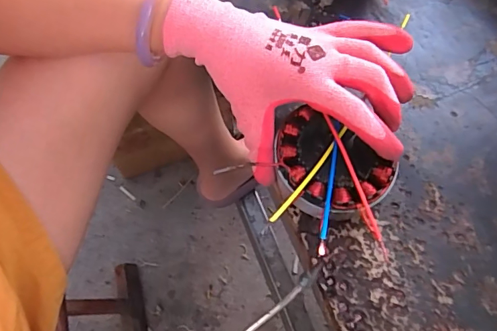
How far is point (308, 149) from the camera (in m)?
0.296
